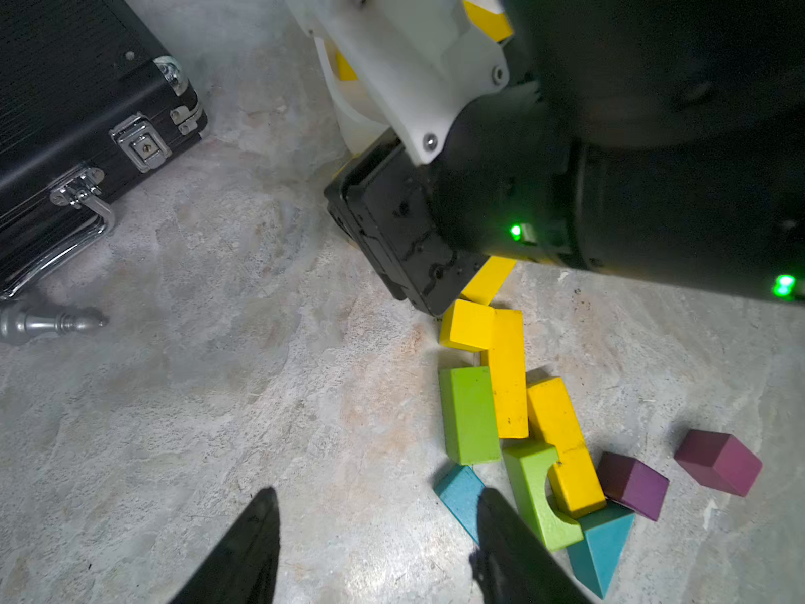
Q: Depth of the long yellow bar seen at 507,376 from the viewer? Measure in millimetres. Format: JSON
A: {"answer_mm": 256}
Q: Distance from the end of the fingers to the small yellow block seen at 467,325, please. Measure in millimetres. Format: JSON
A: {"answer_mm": 167}
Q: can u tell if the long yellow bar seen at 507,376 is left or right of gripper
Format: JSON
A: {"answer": "right"}
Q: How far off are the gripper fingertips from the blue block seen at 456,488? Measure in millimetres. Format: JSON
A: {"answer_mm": 167}
